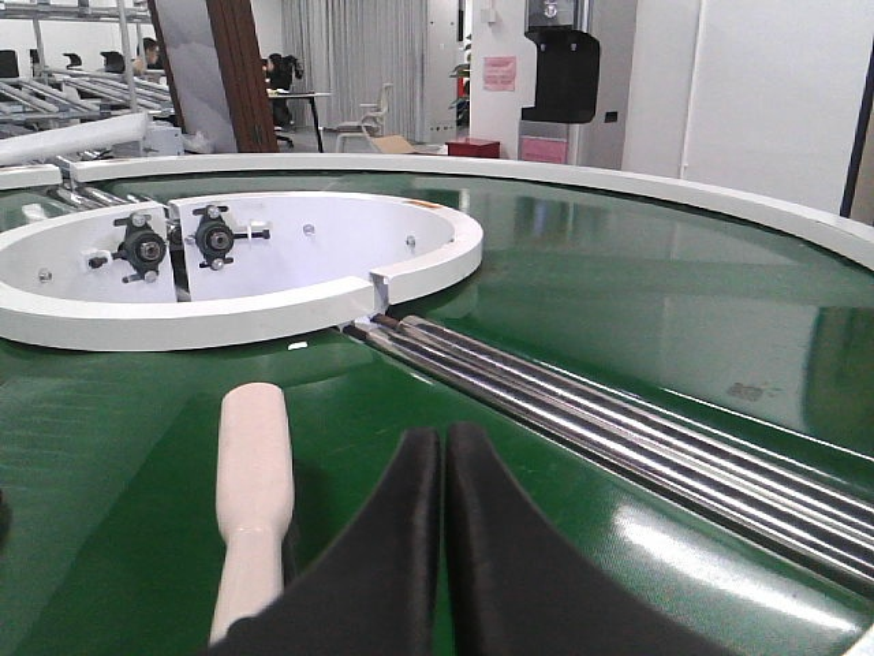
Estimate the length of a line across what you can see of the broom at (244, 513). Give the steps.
Actual size ~ 3.6 cm
Endpoints: (216, 512), (291, 516)
Size in pixels = sqrt((291 - 216)**2 + (516 - 512)**2) = 75 px
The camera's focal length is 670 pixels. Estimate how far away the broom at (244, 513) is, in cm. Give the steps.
Depth = focal length * actual size / size in pixels = 670 * 3.6 / 75 = 32.2 cm
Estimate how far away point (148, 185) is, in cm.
147.0
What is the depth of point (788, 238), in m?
1.034
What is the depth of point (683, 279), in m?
0.851
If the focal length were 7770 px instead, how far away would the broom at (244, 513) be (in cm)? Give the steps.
Depth = focal length * actual size / size in pixels = 7770 * 3.6 / 75 = 373.0 cm
